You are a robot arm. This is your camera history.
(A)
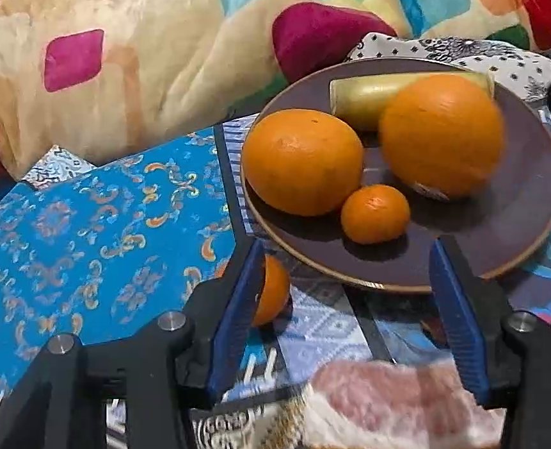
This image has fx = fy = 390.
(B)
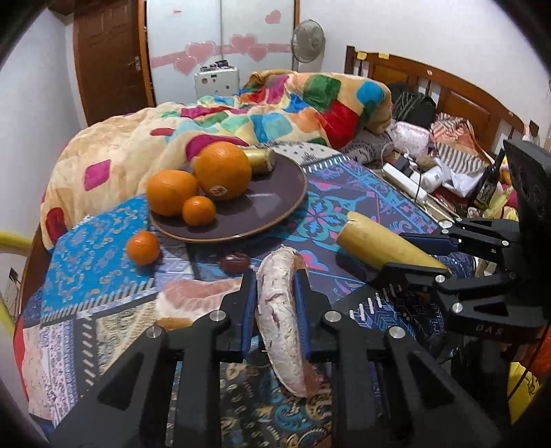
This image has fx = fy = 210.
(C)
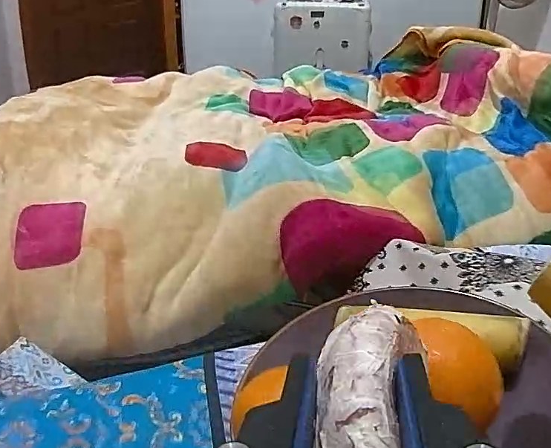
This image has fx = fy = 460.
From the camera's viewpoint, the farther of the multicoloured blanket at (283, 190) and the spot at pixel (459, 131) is the spot at pixel (459, 131).
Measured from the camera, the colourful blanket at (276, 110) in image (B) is sixty-four centimetres away.
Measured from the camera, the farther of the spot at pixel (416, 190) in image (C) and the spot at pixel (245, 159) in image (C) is the spot at pixel (245, 159) in image (C).
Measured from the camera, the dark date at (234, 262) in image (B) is eighteen centimetres away.
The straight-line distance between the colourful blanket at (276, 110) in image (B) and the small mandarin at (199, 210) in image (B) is fifty-eight centimetres.
